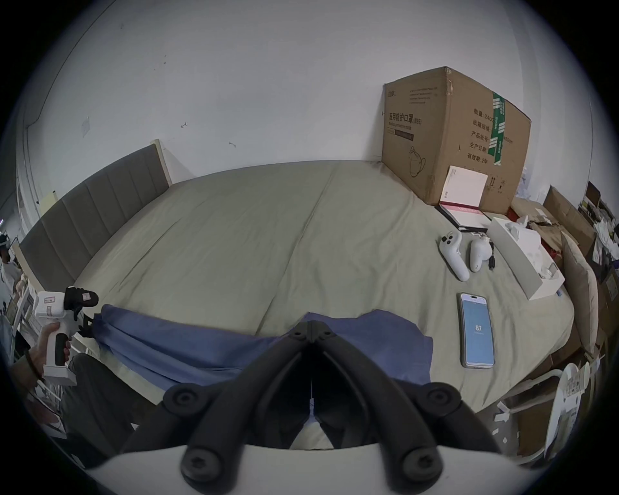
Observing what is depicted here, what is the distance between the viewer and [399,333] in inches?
9.08

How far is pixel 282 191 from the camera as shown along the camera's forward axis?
2.143ft

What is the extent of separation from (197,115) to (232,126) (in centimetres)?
26.7

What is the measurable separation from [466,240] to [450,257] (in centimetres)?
14.9

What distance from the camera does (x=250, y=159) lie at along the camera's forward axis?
1028 mm

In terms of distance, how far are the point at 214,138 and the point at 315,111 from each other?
64.4 cm

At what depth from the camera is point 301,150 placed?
1003 mm

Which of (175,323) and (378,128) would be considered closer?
(175,323)

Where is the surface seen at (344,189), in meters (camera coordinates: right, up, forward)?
(0.130, 0.216, 0.642)

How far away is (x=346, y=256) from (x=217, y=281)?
268mm

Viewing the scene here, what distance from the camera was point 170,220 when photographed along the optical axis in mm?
576

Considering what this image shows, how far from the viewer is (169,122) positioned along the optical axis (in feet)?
2.615

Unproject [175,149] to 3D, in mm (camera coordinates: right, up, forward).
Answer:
(-935, 688, 928)

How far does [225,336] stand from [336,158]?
108.3cm

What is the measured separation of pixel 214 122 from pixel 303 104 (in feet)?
1.816

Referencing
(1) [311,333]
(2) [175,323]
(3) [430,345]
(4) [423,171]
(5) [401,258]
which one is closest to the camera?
(1) [311,333]

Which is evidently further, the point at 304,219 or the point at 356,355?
the point at 304,219

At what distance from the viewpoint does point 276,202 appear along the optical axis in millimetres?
584

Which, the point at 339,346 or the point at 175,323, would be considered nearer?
the point at 339,346

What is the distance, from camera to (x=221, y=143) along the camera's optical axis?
948mm

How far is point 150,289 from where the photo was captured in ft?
1.046

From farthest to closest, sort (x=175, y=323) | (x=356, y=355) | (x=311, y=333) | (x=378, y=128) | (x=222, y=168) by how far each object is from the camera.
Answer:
1. (x=222, y=168)
2. (x=378, y=128)
3. (x=175, y=323)
4. (x=311, y=333)
5. (x=356, y=355)

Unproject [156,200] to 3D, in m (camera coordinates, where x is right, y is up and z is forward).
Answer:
(-0.923, 0.283, 0.832)
